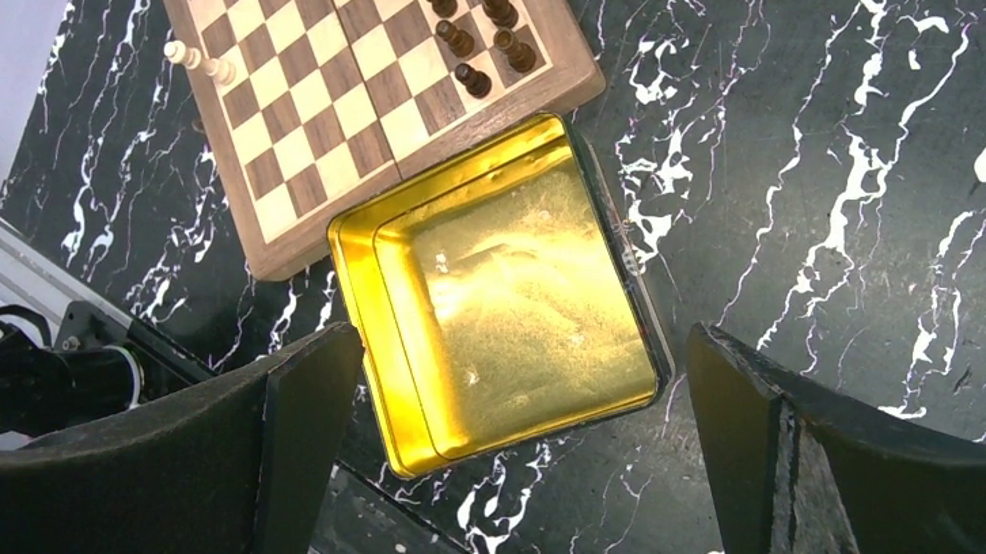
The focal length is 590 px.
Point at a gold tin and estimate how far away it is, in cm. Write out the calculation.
Position in the image: (499, 304)
Edges: (451, 159), (537, 436)
Span in pixels = √((537 - 451)² + (436 - 159)²) = 290 px
Actual span ≈ 18.1 cm
Depth = focal length · actual span / span in pixels = 590 · 18.1 / 290 = 36.8 cm
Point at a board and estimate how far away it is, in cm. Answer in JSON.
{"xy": [342, 112], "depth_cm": 40.7}
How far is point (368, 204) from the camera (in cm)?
36.8
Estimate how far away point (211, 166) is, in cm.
48.3
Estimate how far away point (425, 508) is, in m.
0.40
